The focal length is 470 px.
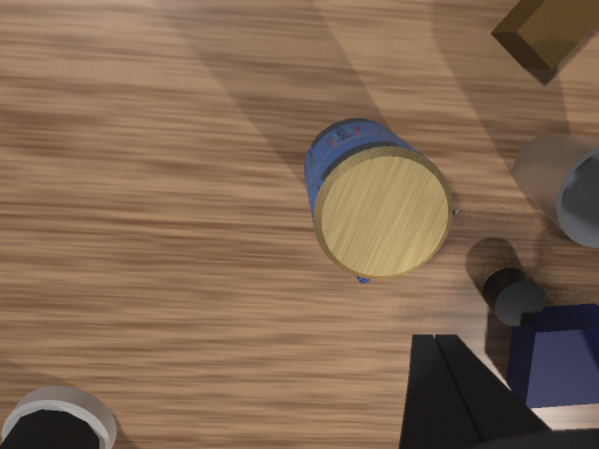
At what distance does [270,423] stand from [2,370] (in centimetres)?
23.3

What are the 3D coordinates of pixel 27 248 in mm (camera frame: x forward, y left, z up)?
(360, 207, -18)

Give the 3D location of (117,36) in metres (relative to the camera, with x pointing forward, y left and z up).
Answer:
(0.311, 0.119, 0.123)

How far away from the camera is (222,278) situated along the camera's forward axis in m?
0.38

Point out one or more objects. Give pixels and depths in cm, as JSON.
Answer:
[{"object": "can", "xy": [374, 200], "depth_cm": 24.1}, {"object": "cap", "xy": [514, 296], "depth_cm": 36.4}, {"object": "cup", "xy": [550, 177], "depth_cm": 29.1}, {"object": "block", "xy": [545, 29], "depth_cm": 28.3}, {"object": "box", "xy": [556, 358], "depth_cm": 37.3}]

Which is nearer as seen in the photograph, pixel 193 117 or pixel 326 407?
pixel 193 117

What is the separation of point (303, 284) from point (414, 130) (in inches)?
5.76

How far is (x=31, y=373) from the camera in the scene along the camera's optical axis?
1.312 feet

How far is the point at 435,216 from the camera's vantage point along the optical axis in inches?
9.67

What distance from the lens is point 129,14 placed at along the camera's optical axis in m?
0.31

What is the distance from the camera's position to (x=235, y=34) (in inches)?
12.32

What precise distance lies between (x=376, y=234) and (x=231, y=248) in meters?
0.15

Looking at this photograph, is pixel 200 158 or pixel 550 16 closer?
pixel 550 16

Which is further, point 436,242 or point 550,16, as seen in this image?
point 550,16

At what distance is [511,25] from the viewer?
11.64 inches

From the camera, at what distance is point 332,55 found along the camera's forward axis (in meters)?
0.32

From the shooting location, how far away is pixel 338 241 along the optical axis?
0.25 m

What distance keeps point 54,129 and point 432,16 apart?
0.27 m
